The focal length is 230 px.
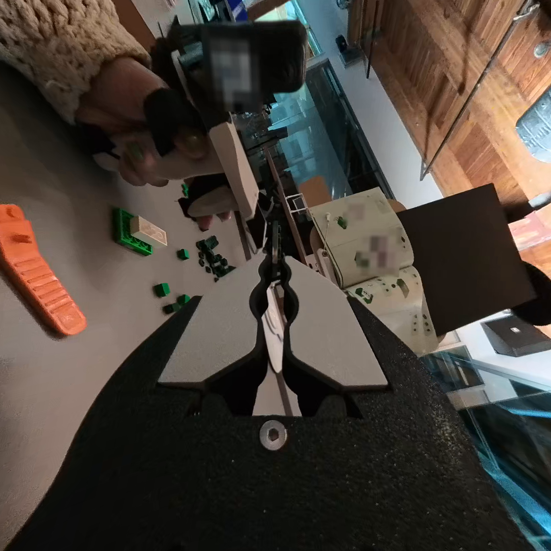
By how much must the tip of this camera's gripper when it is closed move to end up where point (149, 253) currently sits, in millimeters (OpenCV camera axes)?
(-113, -10, 64)

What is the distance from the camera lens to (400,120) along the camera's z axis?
409.6 cm

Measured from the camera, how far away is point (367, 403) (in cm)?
5.9

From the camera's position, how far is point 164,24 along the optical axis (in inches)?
15.69

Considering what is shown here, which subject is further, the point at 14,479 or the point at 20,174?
the point at 20,174

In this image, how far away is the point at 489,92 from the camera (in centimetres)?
254.7

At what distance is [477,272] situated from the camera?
0.52 metres

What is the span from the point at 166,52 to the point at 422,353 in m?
0.61

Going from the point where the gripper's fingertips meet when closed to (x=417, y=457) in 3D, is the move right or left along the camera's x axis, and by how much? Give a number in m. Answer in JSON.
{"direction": "right", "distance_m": 0.029}

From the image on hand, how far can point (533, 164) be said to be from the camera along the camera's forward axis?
7.570 ft

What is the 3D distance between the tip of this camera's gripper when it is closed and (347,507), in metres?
0.12

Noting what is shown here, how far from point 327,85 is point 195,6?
16.303 feet

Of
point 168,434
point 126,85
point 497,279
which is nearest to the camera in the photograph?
point 168,434

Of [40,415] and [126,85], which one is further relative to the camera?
[126,85]

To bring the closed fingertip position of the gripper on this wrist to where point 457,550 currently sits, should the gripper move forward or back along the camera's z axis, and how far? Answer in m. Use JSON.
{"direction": "back", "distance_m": 0.107}

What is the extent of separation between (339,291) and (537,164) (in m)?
3.56

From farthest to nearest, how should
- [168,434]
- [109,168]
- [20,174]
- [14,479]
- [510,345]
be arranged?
[510,345] → [109,168] → [20,174] → [14,479] → [168,434]

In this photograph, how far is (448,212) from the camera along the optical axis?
1.717 feet

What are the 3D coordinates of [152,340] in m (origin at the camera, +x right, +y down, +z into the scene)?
(-0.040, 0.021, 0.075)

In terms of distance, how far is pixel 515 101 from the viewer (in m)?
2.45

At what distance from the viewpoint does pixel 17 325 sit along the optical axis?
0.11 meters

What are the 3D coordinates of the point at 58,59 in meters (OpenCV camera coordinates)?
(-0.134, -0.134, 0.143)

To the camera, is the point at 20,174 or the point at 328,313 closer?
the point at 328,313

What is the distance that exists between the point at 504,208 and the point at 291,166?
11.308 ft

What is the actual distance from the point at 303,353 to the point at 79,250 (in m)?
0.17

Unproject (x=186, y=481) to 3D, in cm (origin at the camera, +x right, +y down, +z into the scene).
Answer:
(-1.6, 3.8, 4.3)

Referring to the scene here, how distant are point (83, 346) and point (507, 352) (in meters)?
4.20
